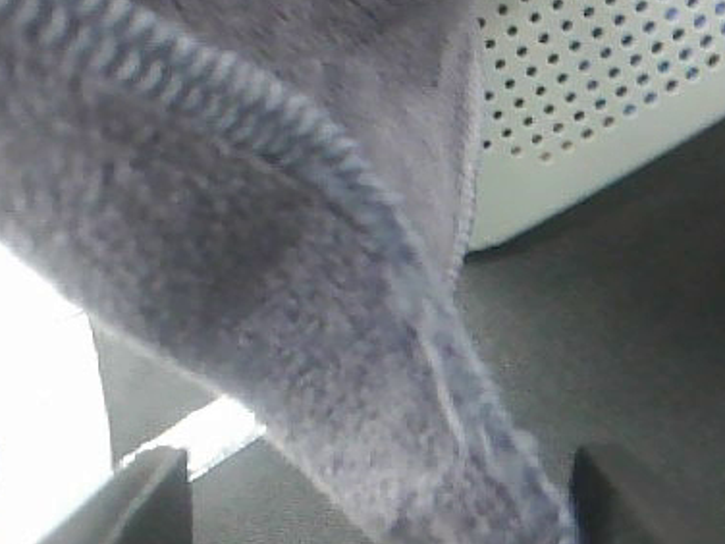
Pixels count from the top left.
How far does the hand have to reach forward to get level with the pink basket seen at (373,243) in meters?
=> I don't see a pink basket.
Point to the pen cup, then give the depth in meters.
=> I can't spot any pen cup.
